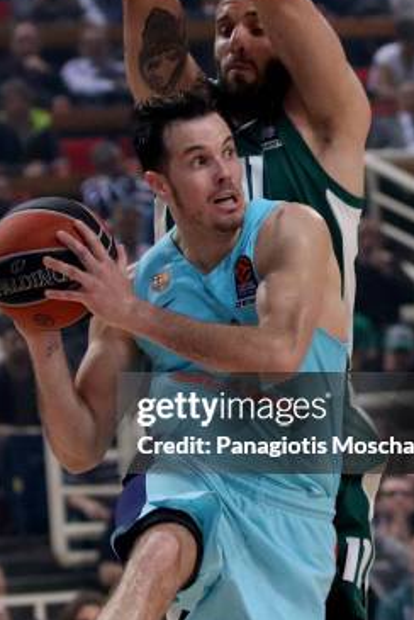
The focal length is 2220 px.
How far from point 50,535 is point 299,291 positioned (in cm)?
722

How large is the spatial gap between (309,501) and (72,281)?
854 mm

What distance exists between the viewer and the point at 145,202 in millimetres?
13876

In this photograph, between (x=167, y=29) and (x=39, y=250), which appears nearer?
(x=39, y=250)

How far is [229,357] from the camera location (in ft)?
17.6

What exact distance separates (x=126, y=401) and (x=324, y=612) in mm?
754

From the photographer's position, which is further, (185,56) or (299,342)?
(185,56)

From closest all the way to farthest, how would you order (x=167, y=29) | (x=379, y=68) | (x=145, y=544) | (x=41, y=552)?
(x=145, y=544), (x=167, y=29), (x=41, y=552), (x=379, y=68)

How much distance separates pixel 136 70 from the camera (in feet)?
21.3

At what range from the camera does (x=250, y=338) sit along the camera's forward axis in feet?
17.6

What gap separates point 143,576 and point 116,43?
12.1 meters

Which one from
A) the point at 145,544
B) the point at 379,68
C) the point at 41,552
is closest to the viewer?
the point at 145,544

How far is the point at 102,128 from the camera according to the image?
53.4 feet

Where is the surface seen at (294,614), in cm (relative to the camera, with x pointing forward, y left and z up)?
(556, -22, -76)

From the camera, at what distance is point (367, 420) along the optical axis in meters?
6.21

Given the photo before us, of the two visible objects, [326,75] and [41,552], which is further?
[41,552]

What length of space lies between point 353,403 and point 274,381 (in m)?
0.57

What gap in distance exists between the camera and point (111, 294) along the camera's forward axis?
17.4 feet

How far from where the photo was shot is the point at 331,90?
6.08m

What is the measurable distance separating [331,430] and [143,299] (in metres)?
0.64

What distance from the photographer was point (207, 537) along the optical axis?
5.48 meters

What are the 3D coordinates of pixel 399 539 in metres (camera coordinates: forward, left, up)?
(11.18, -0.96, -1.15)

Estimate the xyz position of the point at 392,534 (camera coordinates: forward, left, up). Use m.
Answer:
(11.22, -0.93, -1.13)
